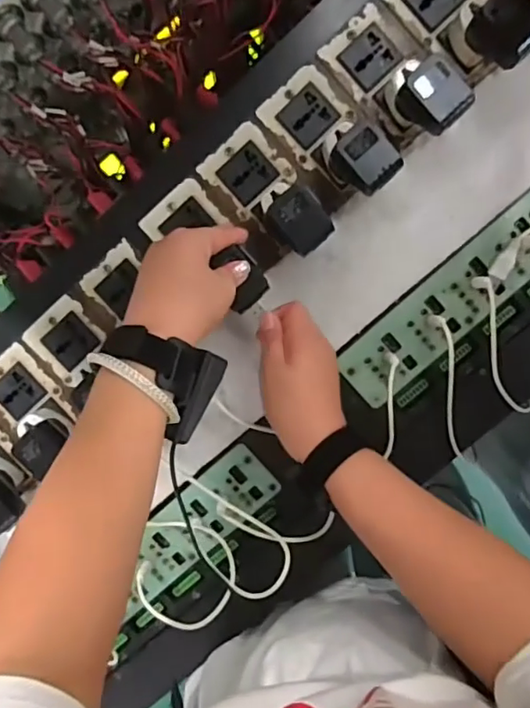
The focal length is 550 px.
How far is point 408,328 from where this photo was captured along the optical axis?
0.51 m

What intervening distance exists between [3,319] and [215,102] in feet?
0.94

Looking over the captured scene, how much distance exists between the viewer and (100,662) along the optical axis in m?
0.30

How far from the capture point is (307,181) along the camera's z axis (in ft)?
1.62

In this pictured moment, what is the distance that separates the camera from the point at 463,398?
0.51 metres

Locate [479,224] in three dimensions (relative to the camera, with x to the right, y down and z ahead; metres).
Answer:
(0.184, -0.110, 0.487)

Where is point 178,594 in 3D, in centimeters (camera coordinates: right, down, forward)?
(-8.7, 24.0, 54.1)

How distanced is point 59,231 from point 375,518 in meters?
0.41

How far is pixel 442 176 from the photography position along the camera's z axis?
48.3 centimetres

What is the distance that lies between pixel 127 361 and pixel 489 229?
13.53 inches

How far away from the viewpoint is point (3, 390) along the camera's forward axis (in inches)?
20.18

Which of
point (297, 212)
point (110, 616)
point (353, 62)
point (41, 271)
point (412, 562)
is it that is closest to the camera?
point (110, 616)

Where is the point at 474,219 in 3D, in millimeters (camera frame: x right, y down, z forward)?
(179, -114, 487)

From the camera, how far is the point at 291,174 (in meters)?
0.49

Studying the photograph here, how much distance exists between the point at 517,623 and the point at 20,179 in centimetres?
61.9

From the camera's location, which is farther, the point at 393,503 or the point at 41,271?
the point at 41,271

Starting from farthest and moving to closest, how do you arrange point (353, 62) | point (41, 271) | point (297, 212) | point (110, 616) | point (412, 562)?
point (41, 271)
point (353, 62)
point (297, 212)
point (412, 562)
point (110, 616)

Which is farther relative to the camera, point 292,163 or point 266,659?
point 292,163

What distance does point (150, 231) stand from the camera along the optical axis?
49.5cm

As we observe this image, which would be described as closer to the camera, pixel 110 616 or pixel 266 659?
pixel 110 616

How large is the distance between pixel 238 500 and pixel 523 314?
1.017ft

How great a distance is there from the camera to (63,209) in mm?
564

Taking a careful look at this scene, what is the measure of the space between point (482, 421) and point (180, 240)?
316 mm
